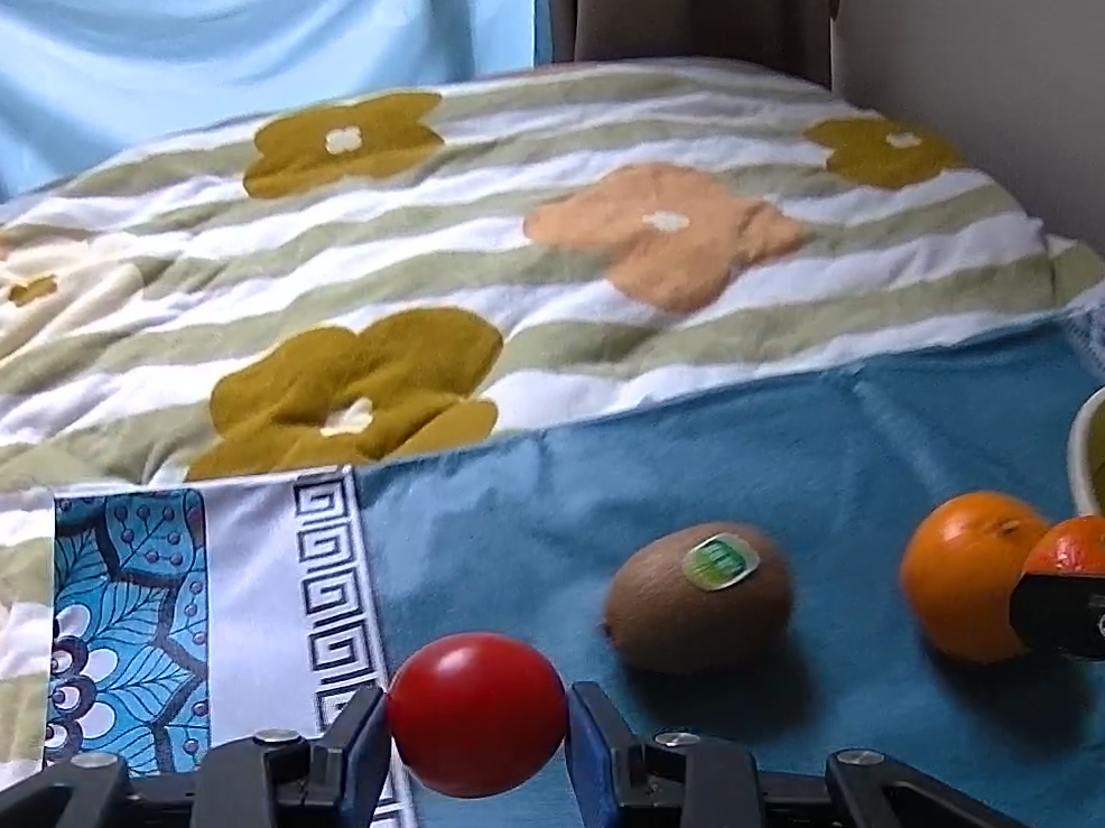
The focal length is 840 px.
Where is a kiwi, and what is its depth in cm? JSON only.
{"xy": [684, 612], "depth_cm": 25.8}
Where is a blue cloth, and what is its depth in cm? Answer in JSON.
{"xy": [30, 10], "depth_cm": 110.7}
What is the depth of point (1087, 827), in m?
0.21
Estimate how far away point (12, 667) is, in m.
0.54
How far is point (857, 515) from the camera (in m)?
0.32
